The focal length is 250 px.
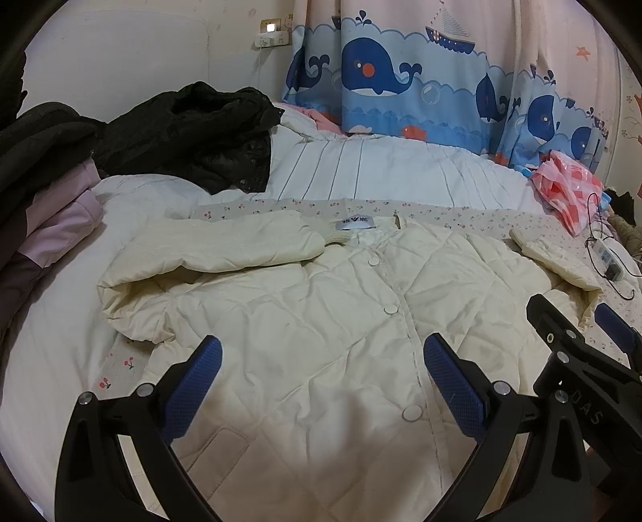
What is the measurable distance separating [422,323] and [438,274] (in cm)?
8.7

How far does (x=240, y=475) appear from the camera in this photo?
126 mm

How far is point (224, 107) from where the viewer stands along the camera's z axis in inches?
15.51

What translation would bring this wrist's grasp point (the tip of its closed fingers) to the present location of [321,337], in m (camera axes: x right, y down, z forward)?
(0.000, 0.026, 0.086)

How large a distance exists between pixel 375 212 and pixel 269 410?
1.312 ft

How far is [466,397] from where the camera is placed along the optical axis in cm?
6.9

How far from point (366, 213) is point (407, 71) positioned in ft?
2.05

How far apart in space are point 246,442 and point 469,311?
0.24 meters

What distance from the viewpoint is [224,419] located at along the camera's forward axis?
159 mm

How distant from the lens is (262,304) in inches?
8.97

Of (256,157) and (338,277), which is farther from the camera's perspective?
(256,157)

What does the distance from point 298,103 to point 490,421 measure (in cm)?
102.0

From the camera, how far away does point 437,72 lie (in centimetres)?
58.9

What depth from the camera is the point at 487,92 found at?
2.005ft

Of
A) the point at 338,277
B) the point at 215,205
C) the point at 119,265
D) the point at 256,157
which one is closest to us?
the point at 119,265

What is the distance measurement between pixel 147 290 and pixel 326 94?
86.7cm

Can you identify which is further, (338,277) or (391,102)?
(391,102)

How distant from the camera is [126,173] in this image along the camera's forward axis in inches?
14.23

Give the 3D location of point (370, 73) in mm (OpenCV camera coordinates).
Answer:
(161, -658, 628)

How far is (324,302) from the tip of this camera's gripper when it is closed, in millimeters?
117

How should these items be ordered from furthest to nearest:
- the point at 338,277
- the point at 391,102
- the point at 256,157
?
the point at 391,102 > the point at 256,157 > the point at 338,277

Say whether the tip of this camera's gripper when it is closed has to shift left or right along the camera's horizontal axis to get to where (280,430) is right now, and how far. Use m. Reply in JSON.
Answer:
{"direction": "left", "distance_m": 0.031}

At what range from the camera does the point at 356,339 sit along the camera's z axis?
0.719 feet

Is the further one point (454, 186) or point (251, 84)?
point (251, 84)

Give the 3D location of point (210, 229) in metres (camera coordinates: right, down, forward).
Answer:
(-0.135, -0.049, 0.277)

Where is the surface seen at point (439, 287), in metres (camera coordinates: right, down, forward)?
(0.140, 0.022, 0.271)

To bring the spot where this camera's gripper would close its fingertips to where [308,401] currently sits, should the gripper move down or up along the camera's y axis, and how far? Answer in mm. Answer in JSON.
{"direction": "down", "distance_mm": 69}
